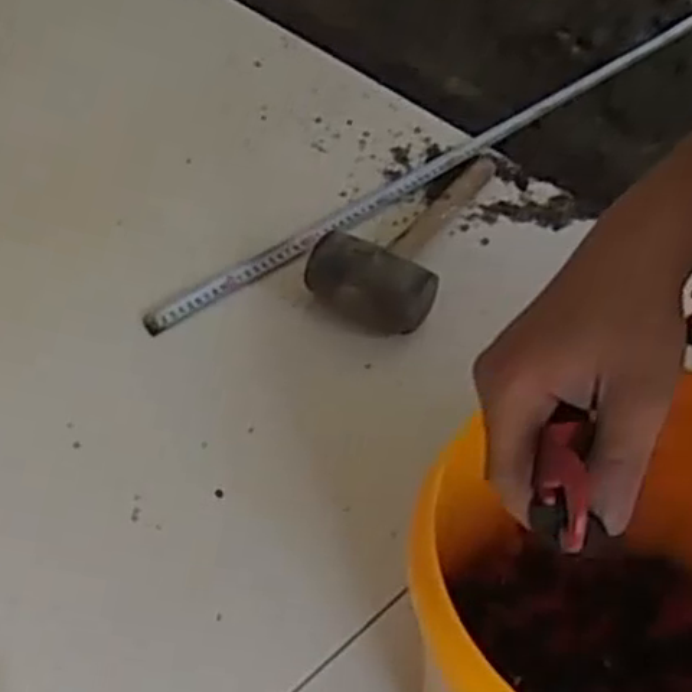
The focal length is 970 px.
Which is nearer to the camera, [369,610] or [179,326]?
[369,610]

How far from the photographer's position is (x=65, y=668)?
694 millimetres

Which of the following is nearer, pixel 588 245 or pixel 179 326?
pixel 588 245

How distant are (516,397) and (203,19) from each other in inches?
39.78

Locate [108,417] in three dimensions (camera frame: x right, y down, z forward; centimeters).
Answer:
(-20.8, 6.3, 83.1)

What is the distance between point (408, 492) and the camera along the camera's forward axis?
0.791m

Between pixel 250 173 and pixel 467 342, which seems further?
pixel 250 173

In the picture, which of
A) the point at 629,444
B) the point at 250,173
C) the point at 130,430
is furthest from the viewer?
the point at 250,173

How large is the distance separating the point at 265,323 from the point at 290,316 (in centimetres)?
2.8

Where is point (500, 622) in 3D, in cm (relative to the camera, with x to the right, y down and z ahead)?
(10.0, 17.9, 63.9)

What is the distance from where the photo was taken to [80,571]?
0.740 meters

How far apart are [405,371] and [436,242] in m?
0.172

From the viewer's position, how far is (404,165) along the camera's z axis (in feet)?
3.560

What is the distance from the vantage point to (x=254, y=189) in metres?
1.033

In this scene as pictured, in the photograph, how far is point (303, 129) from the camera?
1.125 metres

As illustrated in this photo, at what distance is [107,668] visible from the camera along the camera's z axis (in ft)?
2.287

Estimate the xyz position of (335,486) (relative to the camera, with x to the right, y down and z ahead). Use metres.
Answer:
(-0.009, 0.116, 0.798)

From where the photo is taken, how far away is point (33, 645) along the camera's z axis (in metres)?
0.703

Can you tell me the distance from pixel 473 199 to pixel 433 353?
0.212 meters

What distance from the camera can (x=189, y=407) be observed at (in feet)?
2.751

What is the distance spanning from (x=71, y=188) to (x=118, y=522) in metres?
0.396

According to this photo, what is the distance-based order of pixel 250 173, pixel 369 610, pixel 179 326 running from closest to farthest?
1. pixel 369 610
2. pixel 179 326
3. pixel 250 173

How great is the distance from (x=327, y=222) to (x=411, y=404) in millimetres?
251
